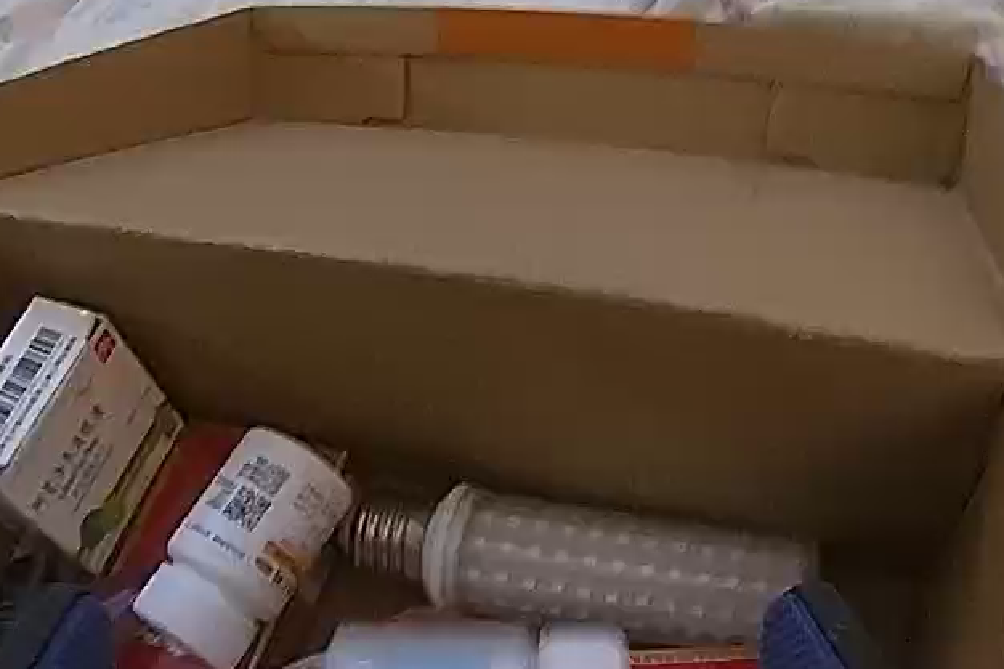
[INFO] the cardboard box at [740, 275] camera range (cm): 20.1
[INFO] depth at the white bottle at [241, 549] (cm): 23.6
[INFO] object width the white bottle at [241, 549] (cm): 3.3
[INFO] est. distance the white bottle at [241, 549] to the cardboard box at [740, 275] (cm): 13.4
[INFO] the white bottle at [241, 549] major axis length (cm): 6.0
